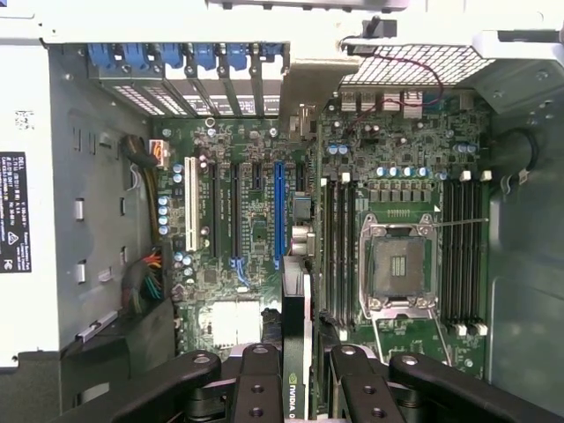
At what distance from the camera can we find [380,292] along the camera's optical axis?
0.336 m

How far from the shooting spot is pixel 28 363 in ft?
0.607

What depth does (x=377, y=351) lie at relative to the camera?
13.39 inches

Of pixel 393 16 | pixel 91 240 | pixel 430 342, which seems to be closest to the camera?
pixel 393 16

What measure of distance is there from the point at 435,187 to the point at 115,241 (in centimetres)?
28.8

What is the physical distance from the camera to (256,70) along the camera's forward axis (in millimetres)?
220

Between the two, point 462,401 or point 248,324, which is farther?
point 248,324

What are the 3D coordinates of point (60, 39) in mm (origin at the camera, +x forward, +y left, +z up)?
(175, 113, 90)

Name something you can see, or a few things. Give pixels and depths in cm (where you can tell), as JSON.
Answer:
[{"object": "motherboard", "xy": [225, 282], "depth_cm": 33.2}, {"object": "socket", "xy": [397, 265], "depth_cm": 33.6}, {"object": "gpu", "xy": [297, 308]}]

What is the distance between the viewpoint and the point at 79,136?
0.685 ft

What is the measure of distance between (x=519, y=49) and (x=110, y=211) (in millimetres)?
283

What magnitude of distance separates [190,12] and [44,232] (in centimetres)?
13.9

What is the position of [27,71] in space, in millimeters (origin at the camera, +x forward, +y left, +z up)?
(179, 132, 75)

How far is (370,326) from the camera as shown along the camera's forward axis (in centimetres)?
33.8

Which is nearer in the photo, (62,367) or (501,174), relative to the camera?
(62,367)

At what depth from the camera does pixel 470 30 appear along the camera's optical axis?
0.594 feet

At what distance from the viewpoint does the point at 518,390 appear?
0.301m

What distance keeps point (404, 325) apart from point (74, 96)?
1.088ft
